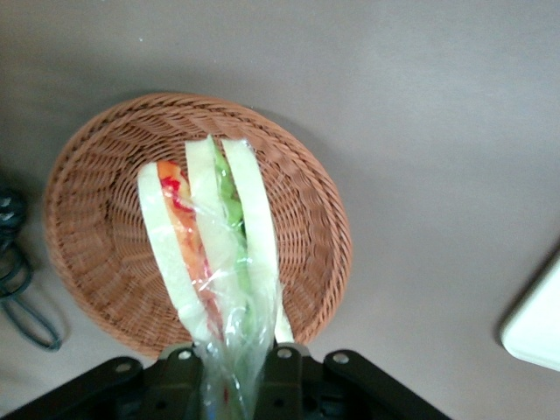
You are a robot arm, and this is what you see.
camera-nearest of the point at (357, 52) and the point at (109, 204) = the point at (357, 52)
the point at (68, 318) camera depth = 17 inches
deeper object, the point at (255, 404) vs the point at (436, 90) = the point at (436, 90)
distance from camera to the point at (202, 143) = 6 inches
